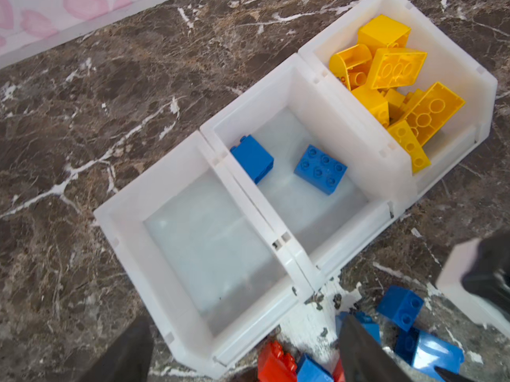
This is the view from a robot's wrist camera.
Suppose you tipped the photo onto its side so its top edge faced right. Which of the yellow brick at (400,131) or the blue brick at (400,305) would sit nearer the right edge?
The yellow brick
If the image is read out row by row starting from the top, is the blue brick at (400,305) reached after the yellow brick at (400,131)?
Yes
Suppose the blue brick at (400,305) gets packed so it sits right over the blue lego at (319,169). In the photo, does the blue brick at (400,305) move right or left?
Left
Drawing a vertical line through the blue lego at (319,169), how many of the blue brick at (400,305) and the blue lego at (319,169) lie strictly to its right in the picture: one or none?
One
